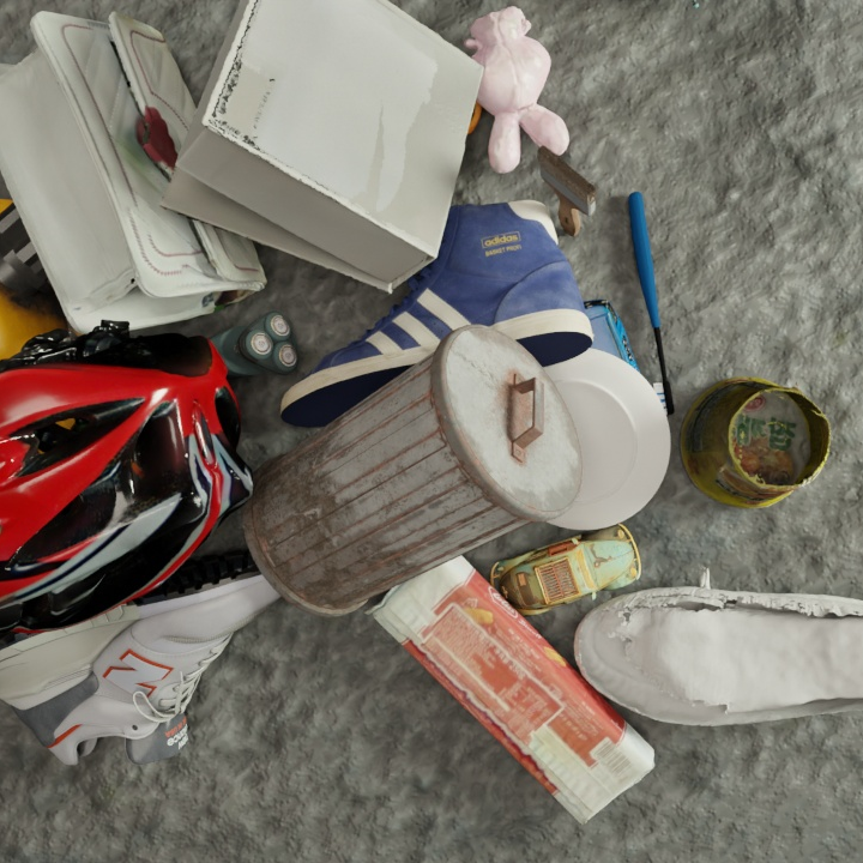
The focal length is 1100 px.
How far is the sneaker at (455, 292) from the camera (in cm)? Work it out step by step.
Edge pixels: (280, 408), (592, 325)
Real span across the view: about 22.9 cm
Span in pixels = sqrt((592 - 280)^2 + (408 - 325)^2) = 323 px
Distance = focal length * real span / span in pixels = 1100 * 22.9 / 323 = 78.0 cm
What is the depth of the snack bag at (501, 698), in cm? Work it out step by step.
Edge pixels: (407, 580), (622, 793)
Real span across the view: about 22.1 cm
Span in pixels = sqrt((622 - 407)^2 + (793 - 580)^2) = 303 px
Distance = focal length * real span / span in pixels = 1100 * 22.1 / 303 = 80.2 cm
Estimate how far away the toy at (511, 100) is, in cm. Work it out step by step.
Edge pixels: (479, 17), (515, 168)
Real span across the view: about 11.3 cm
Span in pixels = sqrt((515 - 479)^2 + (168 - 17)^2) = 155 px
Distance = focal length * real span / span in pixels = 1100 * 11.3 / 155 = 80.2 cm
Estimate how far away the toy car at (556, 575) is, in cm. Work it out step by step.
Edge pixels: (497, 590), (637, 545)
Real span across the view: about 10.7 cm
Span in pixels = sqrt((637 - 497)^2 + (590 - 545)^2) = 147 px
Distance = focal length * real span / span in pixels = 1100 * 10.7 / 147 = 80.1 cm
